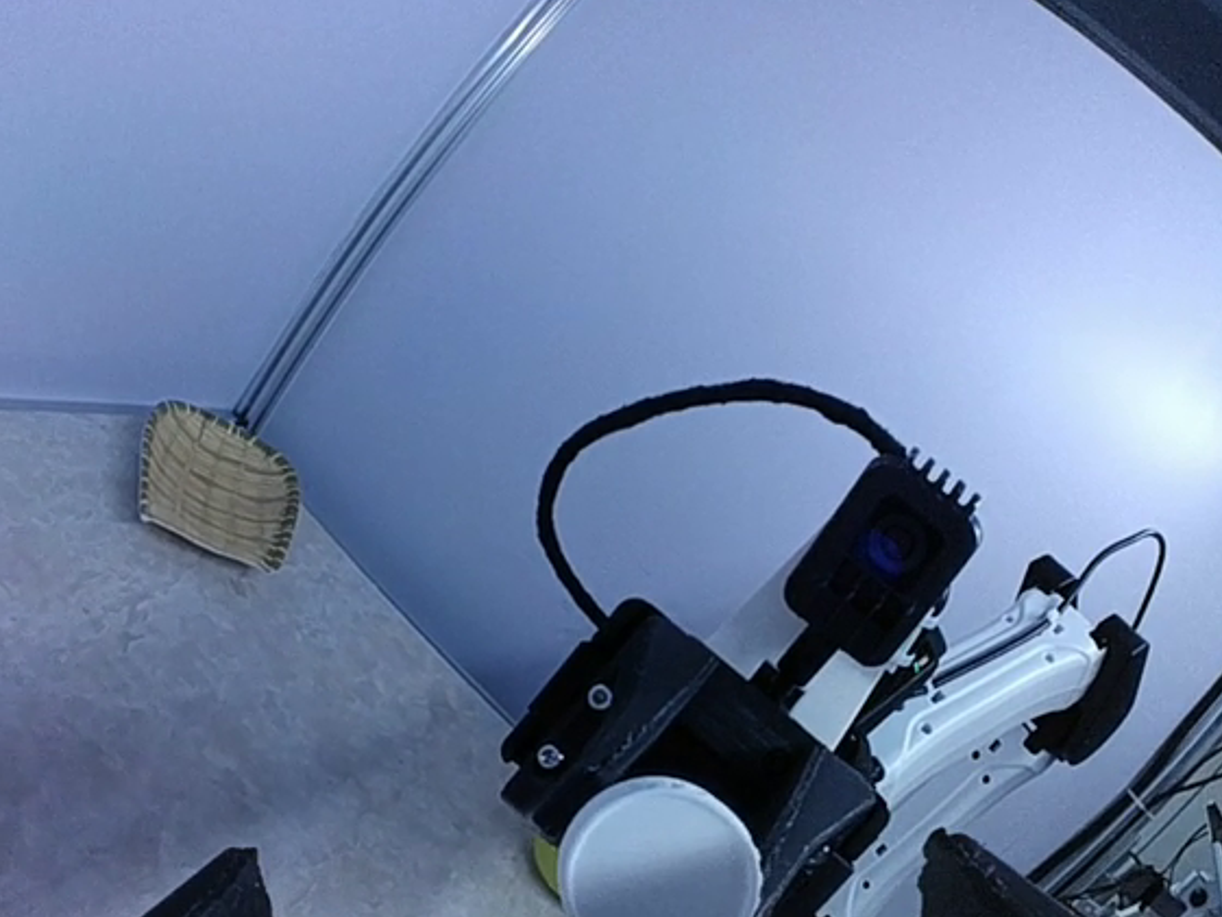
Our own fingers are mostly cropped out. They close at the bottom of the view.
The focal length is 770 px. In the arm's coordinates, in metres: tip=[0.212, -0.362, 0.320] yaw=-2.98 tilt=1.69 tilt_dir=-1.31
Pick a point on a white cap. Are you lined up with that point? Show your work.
White cap: at (658, 859)
Going straight down, the gripper lands: below the image
Offset right in the image ≈ 0.009 m
Offset up in the image ≈ 0.009 m
Image right, in the arm's axes = (cos(yaw), sin(yaw)) = (cos(-2.98), sin(-2.98)) = (-0.987, -0.161)
Image up, in the arm's axes = (-sin(yaw), cos(yaw)) = (0.161, -0.987)
Move = offset right × image right + offset up × image up = 0.009 × (-0.987, -0.161) + 0.009 × (0.161, -0.987) = (-0.007, -0.010) m
New position = tip + move = (0.212, -0.362) + (-0.007, -0.010) = (0.205, -0.372) m
Distance to move = √((-0.007)² + (-0.010)²) = 0.012 m
Lined up (within 0.02 m)? 0.012 < 0.02, so yes
